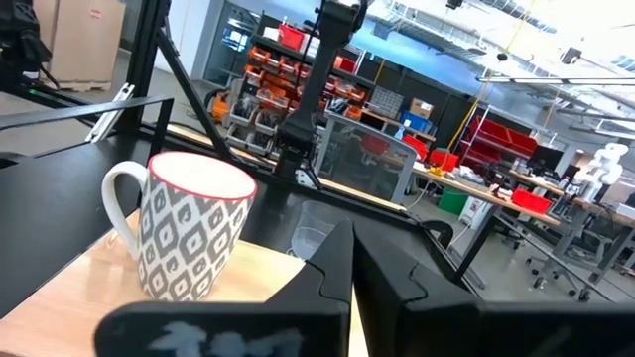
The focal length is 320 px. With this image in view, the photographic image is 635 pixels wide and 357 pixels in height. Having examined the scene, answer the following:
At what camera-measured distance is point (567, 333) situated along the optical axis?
3.5 centimetres

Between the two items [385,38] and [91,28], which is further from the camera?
[385,38]

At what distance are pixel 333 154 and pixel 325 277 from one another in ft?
4.889

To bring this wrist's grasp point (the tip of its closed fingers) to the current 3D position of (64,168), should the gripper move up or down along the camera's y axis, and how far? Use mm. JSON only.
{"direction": "up", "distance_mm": 36}

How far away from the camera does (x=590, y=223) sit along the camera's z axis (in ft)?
10.302

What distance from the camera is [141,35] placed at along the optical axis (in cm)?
63.8

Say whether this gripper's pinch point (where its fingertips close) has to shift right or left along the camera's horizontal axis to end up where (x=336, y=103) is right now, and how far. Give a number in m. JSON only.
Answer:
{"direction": "right", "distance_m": 0.119}

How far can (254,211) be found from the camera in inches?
22.52

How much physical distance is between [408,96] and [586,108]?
2.385 meters

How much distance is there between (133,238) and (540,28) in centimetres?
511.9

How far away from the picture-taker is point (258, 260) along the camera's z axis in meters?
0.355

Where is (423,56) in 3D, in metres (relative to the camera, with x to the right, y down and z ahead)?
(1.472, -1.742, 4.503)

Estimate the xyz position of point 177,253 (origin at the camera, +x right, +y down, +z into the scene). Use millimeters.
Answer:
(-104, 54, 235)

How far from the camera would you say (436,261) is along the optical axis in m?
0.658

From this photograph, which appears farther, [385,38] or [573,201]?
[385,38]

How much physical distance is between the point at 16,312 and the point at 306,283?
0.247 meters

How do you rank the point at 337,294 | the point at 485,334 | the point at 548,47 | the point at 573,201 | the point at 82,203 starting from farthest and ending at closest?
the point at 548,47 → the point at 573,201 → the point at 82,203 → the point at 337,294 → the point at 485,334

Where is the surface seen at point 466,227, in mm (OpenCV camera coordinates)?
(1786, 576, 3856)

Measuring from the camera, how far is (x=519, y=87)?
14.490ft

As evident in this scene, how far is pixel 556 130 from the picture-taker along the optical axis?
441.5 cm

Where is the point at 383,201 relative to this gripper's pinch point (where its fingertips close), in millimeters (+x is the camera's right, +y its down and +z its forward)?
(168, 42, 775)

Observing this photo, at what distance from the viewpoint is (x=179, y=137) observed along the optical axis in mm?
740

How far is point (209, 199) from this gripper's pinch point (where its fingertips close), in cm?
14.2

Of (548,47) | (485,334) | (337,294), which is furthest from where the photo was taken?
(548,47)

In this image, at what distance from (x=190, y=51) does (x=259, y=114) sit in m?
2.869

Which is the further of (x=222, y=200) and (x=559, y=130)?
(x=559, y=130)

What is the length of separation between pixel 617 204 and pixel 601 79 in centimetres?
200.6
